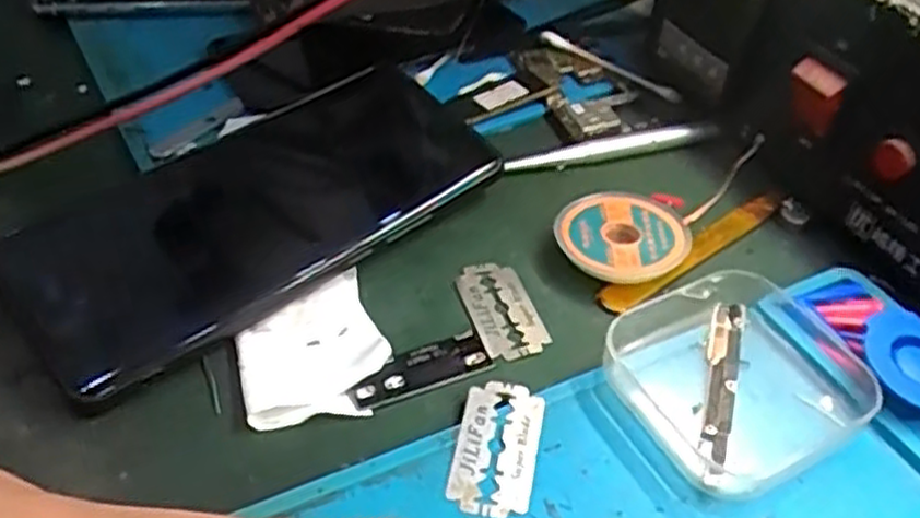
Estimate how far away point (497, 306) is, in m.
0.27
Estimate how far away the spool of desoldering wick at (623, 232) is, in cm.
28.4
